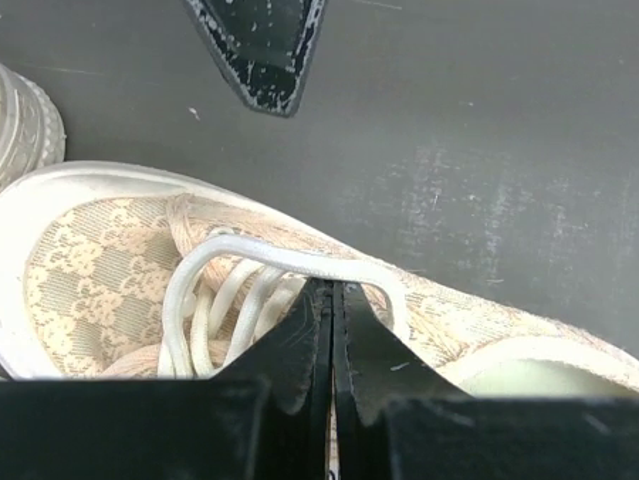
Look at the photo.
Find the distance between the spot at pixel column 419, row 50 and the camera. Report lengths in cm.
Looks like 24.7cm.

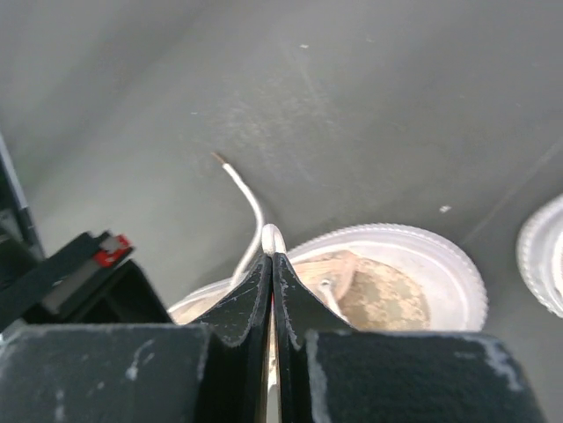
Find the distance between the spot at pixel column 520, row 246 and the camera. Report lengths in cm.
Looks like 21.4cm.

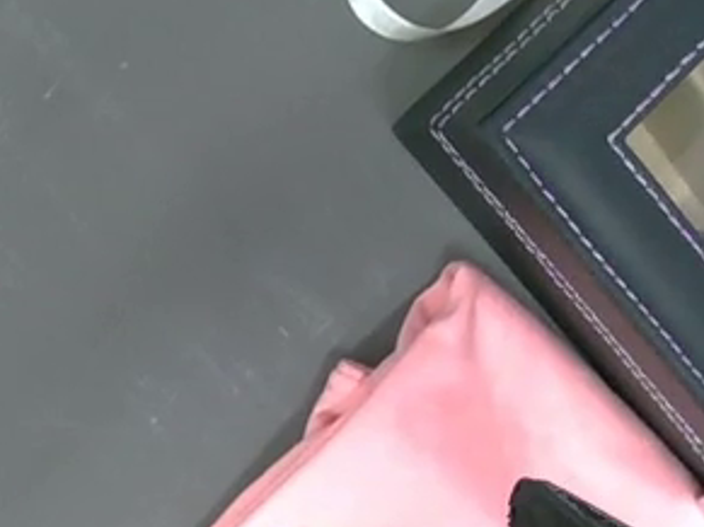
Find the distance between the spot at pixel column 71, row 88 and the camera. Report lengths in cm.
Looks like 28.9cm.

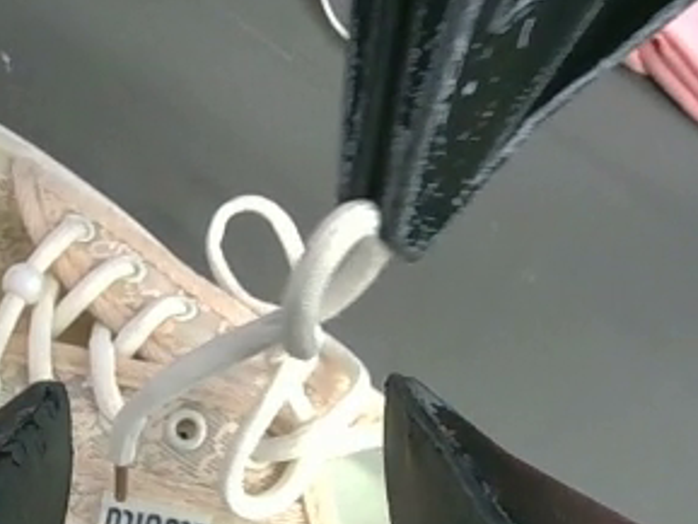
Find the distance between the spot at pixel column 288, row 520 and the camera. Report lengths in cm.
Looks like 20.8cm.

